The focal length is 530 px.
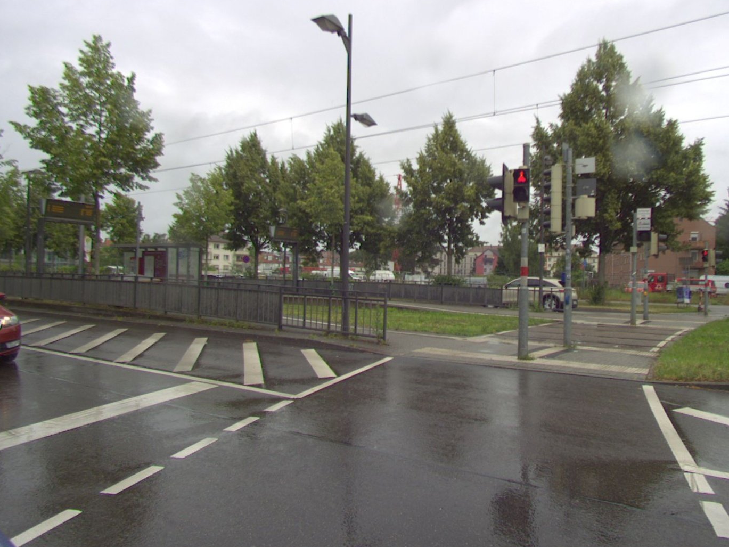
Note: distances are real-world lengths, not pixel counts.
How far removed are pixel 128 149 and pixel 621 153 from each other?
23763mm

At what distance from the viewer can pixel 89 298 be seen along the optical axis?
16.8 metres

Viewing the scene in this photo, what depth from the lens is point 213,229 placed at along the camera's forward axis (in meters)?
32.2

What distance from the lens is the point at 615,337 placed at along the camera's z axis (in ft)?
41.6

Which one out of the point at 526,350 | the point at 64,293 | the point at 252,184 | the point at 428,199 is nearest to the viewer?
the point at 526,350

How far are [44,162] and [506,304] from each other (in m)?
18.0

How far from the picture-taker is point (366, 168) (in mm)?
40926

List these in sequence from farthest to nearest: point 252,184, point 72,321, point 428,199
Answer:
point 252,184, point 428,199, point 72,321

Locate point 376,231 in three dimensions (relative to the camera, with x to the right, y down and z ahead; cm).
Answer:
(93, -297, 3878)

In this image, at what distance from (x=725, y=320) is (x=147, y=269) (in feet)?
110

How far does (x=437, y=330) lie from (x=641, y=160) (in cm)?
1982

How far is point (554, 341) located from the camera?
11656 mm

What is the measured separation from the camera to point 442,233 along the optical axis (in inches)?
1469

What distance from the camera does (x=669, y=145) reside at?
26954mm

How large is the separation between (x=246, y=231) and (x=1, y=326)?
4187 centimetres

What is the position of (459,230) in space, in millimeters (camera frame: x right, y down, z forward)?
(6778, -2914, 37069)

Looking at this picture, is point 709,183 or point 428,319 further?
point 709,183

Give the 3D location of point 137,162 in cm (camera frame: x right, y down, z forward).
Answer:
(-706, -339, 1725)

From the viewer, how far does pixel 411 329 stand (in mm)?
13640

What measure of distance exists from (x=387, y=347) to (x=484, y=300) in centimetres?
1313

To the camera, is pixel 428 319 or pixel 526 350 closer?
pixel 526 350

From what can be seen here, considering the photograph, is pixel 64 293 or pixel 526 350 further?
pixel 64 293

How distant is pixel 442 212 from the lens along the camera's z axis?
35756mm
